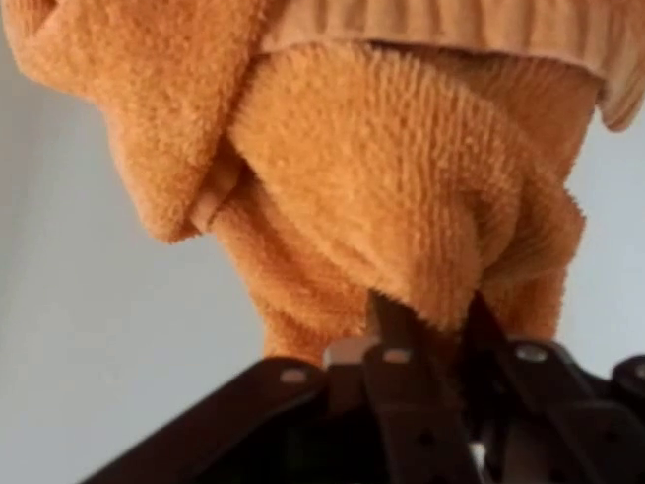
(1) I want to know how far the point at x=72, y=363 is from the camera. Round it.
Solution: approx. 66 centimetres
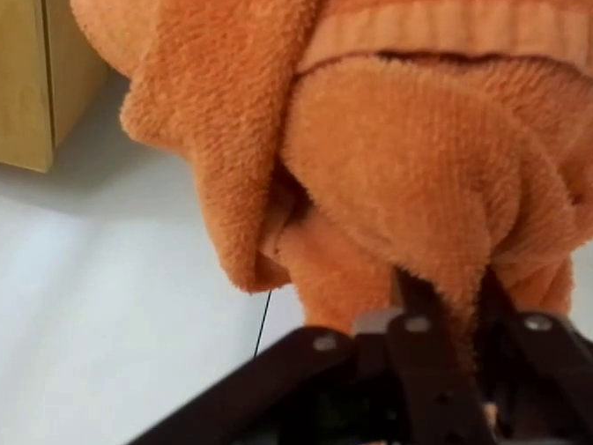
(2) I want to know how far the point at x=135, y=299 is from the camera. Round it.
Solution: approx. 87 centimetres
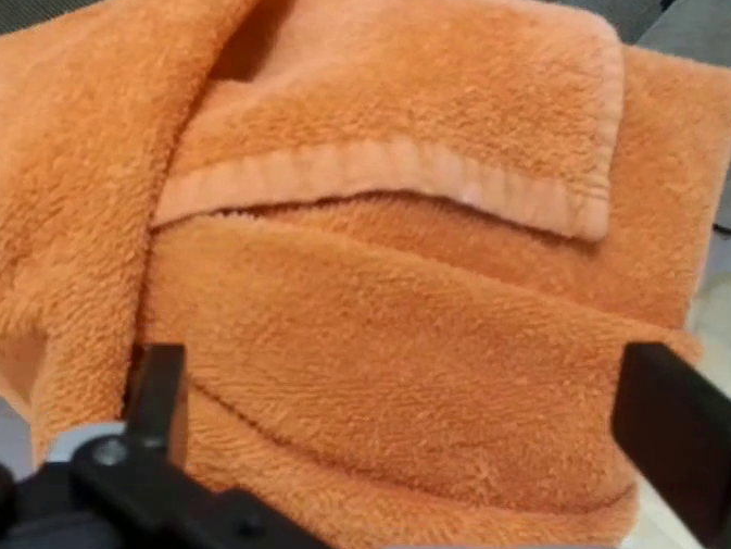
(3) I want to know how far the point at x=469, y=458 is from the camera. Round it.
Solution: approx. 21 centimetres
